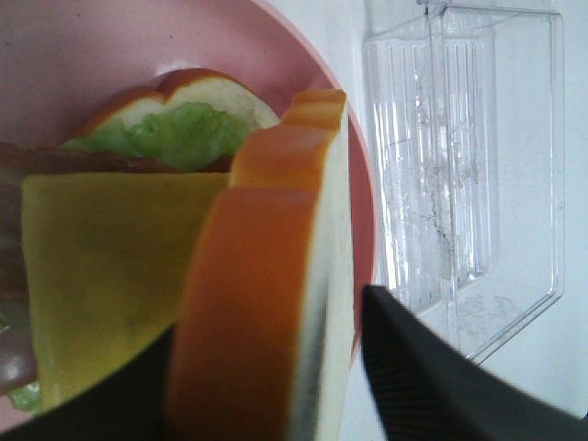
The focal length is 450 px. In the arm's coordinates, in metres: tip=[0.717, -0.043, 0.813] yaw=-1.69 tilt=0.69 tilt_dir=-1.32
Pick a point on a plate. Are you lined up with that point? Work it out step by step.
Plate: at (72, 52)
Where the gripper would land if it went straight down: (170, 258)
Gap right in the image ~ -0.033 m
Gap up in the image ~ 0.074 m
Image right, in the arm's axes = (cos(yaw), sin(yaw)) = (cos(-1.69), sin(-1.69)) = (-0.119, -0.993)
Image up, in the arm's axes = (-sin(yaw), cos(yaw)) = (0.993, -0.119)
Move = gap right * image right + gap up * image up = -0.033 * (-0.119, -0.993) + 0.074 * (0.993, -0.119) = (0.077, 0.024) m
Target = tip + move = (0.717, -0.043) + (0.077, 0.024) = (0.794, -0.019) m
Length of the move = sqrt(0.077**2 + 0.024**2) = 0.081 m
Lined up (within 0.02 m)? 0.081 >= 0.02, so no
